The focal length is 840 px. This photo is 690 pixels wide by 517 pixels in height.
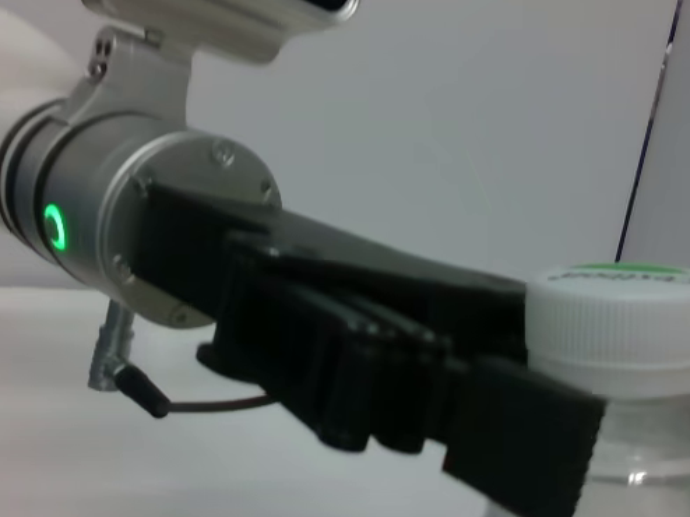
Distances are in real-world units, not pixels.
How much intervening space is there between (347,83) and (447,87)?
82 millimetres

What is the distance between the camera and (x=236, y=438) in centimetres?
49.0

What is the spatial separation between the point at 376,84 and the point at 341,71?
0.097 feet

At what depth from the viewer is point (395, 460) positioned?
0.49m

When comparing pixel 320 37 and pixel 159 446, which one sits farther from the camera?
pixel 320 37

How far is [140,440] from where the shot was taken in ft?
1.56

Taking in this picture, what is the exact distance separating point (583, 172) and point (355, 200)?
20.0cm

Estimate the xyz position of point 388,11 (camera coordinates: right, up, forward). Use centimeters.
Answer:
(3.4, 19.1, 66.2)

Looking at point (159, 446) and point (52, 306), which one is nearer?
point (159, 446)

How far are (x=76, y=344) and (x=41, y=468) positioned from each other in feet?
0.48

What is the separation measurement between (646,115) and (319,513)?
470 millimetres

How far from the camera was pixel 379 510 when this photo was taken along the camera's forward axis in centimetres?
43.9

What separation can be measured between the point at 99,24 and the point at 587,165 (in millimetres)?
409

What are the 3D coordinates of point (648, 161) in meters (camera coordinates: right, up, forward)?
(0.262, 0.084, 0.727)

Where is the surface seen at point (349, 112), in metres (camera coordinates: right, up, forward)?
(0.004, 0.117, 0.685)

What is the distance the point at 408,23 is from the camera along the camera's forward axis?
2.188 feet

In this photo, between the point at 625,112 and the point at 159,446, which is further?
the point at 625,112

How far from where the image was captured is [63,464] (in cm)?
44.6

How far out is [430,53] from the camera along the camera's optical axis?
0.68m

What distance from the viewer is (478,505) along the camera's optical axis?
17.92 inches

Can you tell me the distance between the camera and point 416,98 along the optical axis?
68.7 cm
